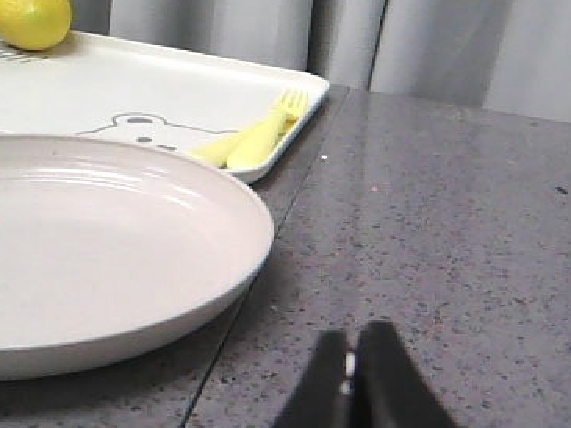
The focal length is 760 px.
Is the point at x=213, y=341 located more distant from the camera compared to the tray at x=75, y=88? nope
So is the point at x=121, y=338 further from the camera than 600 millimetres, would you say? nope
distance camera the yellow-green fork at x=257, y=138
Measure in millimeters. around 498 millimetres
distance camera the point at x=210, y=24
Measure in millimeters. around 700 millimetres
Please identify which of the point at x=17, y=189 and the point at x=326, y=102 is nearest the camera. the point at x=17, y=189
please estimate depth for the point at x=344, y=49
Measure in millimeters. around 680 millimetres
